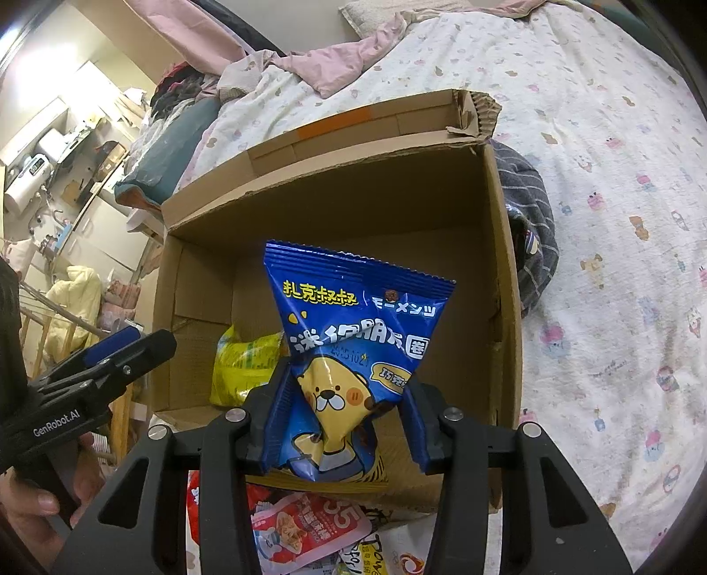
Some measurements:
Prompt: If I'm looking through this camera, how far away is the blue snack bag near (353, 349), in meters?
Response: Roughly 0.092 m from the viewpoint.

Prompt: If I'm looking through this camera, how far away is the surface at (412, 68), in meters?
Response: Roughly 0.396 m from the viewpoint.

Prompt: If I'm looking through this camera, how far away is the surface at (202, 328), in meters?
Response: Roughly 0.264 m from the viewpoint.

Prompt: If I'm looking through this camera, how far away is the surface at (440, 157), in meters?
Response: Roughly 0.127 m from the viewpoint.

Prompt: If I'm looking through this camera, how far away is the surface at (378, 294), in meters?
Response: Roughly 0.097 m from the viewpoint.

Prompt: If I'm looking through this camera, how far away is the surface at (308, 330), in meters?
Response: Roughly 0.092 m from the viewpoint.

